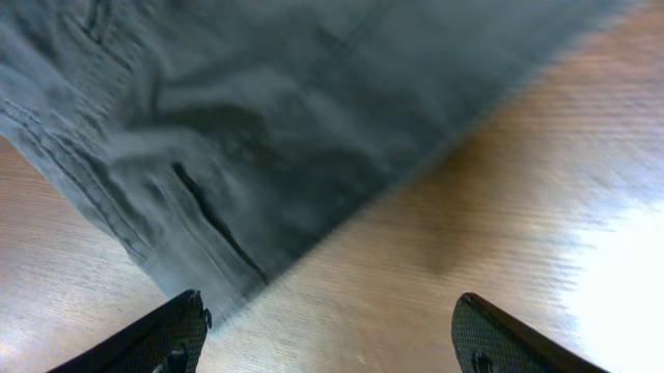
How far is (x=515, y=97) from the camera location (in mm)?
84

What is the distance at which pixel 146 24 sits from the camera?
11.7cm

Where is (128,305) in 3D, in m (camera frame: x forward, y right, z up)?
(0.191, -0.115, -0.069)

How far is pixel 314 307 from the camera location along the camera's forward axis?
0.14 meters

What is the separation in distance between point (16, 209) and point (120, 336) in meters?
0.20

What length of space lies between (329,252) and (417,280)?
0.106 feet

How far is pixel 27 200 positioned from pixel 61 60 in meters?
0.10

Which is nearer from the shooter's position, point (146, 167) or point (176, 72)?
point (176, 72)

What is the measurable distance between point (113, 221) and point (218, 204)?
7.0 cm

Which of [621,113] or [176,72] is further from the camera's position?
[176,72]

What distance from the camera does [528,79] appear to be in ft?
0.27

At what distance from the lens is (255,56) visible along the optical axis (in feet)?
0.35

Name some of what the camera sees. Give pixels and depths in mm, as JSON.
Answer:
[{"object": "grey hem", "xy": [208, 238], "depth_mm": 145}]

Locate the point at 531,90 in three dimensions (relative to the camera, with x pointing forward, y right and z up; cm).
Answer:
(8.2, 5.0, 2.3)

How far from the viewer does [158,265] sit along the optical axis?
0.17 meters

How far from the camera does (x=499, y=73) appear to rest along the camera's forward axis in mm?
83

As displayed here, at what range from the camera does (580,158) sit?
0.273 ft

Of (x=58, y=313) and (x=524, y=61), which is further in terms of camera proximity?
(x=58, y=313)
